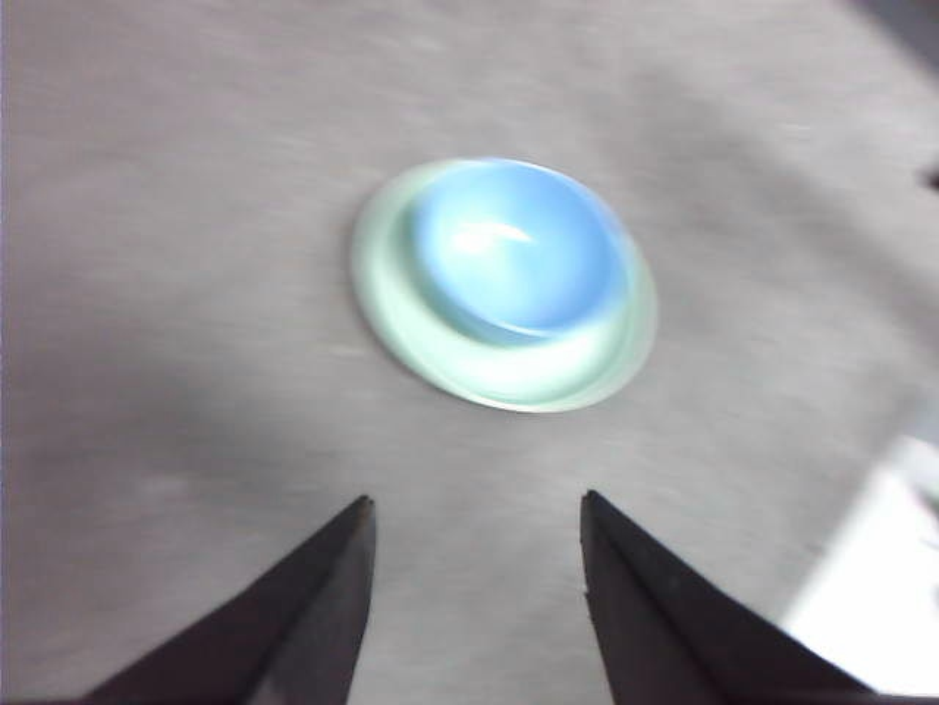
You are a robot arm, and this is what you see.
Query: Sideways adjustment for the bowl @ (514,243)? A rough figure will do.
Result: 2 cm right.
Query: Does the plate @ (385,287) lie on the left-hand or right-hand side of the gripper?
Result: left
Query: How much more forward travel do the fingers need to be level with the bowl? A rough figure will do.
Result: Roughly 38 cm.
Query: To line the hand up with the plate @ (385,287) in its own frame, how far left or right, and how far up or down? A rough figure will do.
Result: 6 cm left and 4 cm down.
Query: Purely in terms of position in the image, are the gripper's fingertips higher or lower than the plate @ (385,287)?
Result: Lower.
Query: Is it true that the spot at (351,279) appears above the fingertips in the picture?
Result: Yes.
